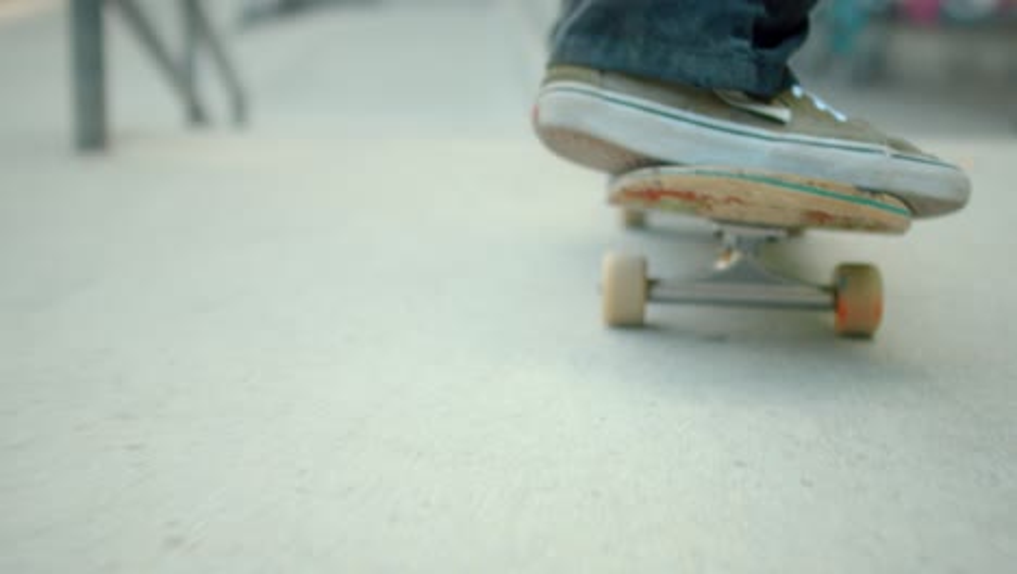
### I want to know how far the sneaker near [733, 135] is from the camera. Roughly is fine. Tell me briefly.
Depth: 113 cm.

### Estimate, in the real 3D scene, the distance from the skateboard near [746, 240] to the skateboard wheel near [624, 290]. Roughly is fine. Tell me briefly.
Around 10 cm.

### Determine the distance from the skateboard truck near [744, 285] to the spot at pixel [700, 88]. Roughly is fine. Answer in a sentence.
I'd say 15 cm.

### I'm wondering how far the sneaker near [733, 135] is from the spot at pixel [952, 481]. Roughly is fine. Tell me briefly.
Roughly 30 cm in a straight line.

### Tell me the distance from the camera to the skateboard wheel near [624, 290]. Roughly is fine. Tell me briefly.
Roughly 117 cm from the viewpoint.

